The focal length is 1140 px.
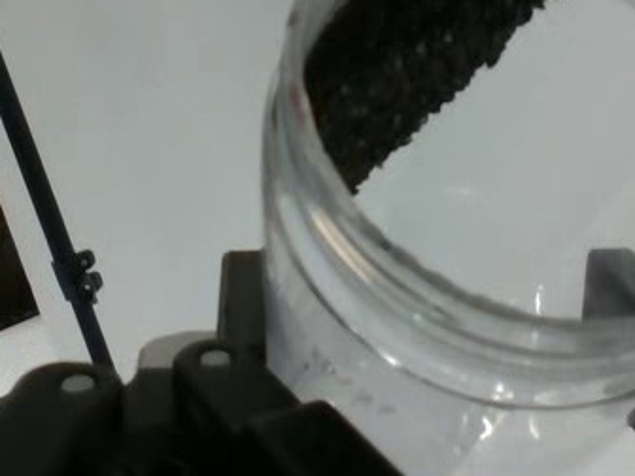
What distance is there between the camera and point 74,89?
3.418 feet

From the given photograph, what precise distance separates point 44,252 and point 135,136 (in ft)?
0.44

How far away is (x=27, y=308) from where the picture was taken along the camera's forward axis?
181.3 cm

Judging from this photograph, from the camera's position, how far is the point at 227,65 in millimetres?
1032

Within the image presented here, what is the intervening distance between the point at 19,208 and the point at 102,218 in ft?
0.26

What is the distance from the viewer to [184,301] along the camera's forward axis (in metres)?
1.10

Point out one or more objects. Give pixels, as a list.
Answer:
- jar (543,163)

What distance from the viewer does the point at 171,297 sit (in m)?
1.09

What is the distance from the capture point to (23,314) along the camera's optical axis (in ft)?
5.95

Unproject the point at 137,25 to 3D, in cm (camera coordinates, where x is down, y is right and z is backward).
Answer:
(-19.4, -16.4, -102.5)

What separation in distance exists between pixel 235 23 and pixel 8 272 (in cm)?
91.9

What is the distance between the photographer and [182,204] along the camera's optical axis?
42.11 inches

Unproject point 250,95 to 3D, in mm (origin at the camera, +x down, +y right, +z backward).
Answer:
(-131, -61, -1040)

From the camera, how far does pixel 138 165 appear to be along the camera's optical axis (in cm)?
106.0
